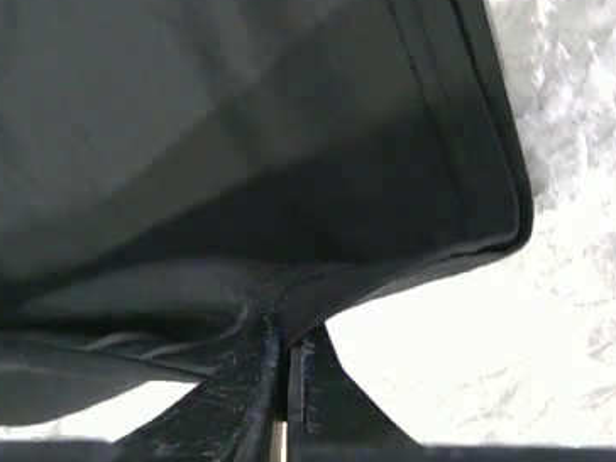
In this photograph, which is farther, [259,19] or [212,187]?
[212,187]

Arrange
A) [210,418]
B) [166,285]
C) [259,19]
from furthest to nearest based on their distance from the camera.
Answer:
1. [166,285]
2. [259,19]
3. [210,418]

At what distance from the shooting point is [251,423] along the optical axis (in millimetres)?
84

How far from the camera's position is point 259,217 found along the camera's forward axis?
0.252m

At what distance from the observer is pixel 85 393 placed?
30.9 cm

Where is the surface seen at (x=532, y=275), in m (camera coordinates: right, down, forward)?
(0.079, 0.015, 0.232)

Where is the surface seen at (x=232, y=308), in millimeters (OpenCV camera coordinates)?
(-30, 31, 262)

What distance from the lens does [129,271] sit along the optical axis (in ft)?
0.918

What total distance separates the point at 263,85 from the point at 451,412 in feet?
0.484

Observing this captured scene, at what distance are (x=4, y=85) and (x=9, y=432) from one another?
6.98 inches

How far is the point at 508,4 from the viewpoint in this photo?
0.199 metres

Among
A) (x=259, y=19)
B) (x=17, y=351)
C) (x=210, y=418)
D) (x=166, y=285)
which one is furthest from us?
(x=17, y=351)

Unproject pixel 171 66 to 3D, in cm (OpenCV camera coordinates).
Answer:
(-4.8, -5.8, 23.7)

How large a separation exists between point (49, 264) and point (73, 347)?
38 millimetres

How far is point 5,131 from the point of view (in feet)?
0.880

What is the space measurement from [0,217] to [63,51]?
8.5cm

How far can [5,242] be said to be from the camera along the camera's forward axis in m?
0.293

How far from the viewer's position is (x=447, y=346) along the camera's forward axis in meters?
0.253

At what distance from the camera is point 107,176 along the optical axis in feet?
0.865

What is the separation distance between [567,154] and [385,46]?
0.223ft

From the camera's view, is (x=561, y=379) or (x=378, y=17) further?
(x=561, y=379)

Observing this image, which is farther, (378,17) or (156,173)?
(156,173)

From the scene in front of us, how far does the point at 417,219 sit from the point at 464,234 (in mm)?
17
